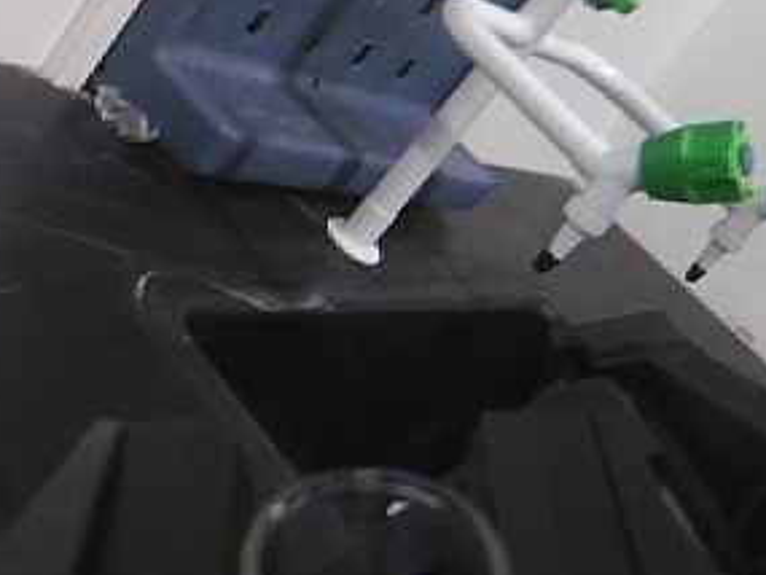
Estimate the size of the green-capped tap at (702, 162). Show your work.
Real size ≈ 5.2 cm
Edge pixels: (641, 162), (751, 162)
Apparent size = 751 − 641 = 110 px
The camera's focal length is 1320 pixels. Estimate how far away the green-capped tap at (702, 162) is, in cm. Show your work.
Depth = focal length × real size ÷ apparent size = 1320 × 5.2 ÷ 110 = 62.4 cm
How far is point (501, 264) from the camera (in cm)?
107.3
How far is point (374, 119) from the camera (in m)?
0.992
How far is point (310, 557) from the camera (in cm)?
9.8
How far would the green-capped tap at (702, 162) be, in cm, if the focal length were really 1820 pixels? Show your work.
Depth = focal length × real size ÷ apparent size = 1820 × 5.2 ÷ 110 = 86.0 cm
